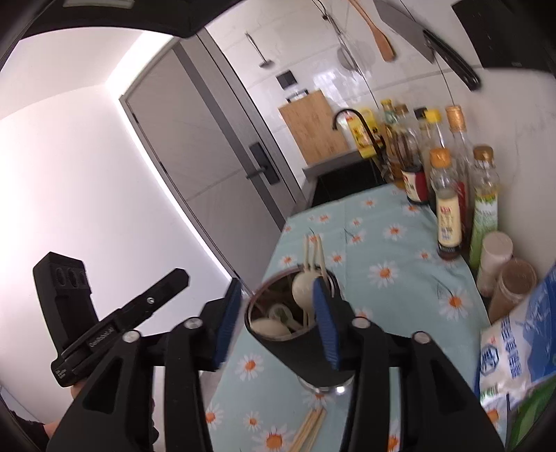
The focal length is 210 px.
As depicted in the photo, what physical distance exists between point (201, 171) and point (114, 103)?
106.5 centimetres

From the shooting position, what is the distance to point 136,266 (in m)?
1.21

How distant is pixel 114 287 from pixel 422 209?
1.55 metres

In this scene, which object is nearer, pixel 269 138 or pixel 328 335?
pixel 328 335

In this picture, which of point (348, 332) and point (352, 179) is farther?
point (352, 179)

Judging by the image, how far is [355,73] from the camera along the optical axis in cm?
80.9

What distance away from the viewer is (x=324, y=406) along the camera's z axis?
0.710 ft

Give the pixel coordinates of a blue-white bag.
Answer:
(521, 351)

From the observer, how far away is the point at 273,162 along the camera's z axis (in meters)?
1.23

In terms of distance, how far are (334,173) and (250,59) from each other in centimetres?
80.1

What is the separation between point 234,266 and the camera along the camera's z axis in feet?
6.01

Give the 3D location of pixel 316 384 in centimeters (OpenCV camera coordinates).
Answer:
(5.5, 20.6, 23.0)

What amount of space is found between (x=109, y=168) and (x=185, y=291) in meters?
1.09

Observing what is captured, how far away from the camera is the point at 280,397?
25.8 cm

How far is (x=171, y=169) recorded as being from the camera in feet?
4.71

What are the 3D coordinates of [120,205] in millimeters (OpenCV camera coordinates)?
(-1073, -175, 1179)

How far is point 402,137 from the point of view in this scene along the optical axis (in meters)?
0.41

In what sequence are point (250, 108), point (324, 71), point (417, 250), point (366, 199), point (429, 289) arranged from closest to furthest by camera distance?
point (429, 289)
point (417, 250)
point (366, 199)
point (324, 71)
point (250, 108)

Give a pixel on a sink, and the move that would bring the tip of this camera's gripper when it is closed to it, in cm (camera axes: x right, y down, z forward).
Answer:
[344, 181], offset (36.1, -29.8, 93.7)
